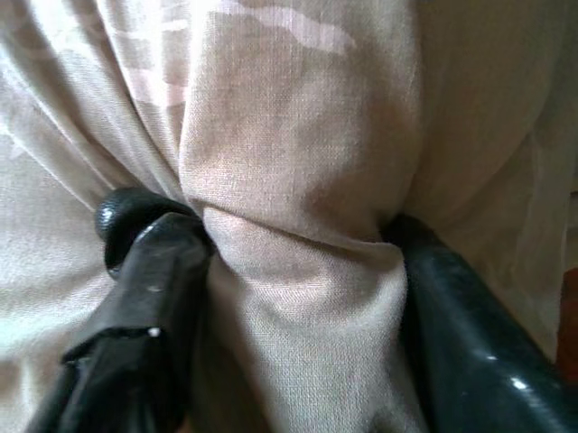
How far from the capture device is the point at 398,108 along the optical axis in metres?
0.065

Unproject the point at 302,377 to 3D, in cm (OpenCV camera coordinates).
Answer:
(0.4, 2.9, 6.4)

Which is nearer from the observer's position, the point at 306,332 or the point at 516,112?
the point at 306,332

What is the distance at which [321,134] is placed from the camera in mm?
62

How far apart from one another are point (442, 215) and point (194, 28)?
75mm

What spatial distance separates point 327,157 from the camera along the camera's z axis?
63mm

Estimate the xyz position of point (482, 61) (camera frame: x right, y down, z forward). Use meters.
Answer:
(0.044, -0.034, 0.079)

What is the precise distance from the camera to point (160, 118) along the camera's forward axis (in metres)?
0.076

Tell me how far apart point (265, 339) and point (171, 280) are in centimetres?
2.1

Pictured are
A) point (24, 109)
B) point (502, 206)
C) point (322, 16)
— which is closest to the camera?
point (322, 16)

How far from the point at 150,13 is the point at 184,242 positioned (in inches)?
1.78

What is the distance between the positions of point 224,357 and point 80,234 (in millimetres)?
48

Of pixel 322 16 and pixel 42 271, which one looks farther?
pixel 42 271

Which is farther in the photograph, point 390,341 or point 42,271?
point 42,271

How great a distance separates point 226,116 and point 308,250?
29 millimetres

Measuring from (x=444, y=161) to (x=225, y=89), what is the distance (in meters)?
0.056

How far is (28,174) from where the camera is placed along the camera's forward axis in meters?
0.086

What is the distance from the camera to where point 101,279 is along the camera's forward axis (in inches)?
3.46

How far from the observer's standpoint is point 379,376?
0.063m

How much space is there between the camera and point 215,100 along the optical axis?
2.53 inches

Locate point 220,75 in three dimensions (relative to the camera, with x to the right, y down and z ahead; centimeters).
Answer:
(-1.1, -2.4, 6.3)

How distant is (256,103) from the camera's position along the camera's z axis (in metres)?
0.063

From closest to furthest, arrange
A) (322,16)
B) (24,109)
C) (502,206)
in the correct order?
(322,16), (24,109), (502,206)
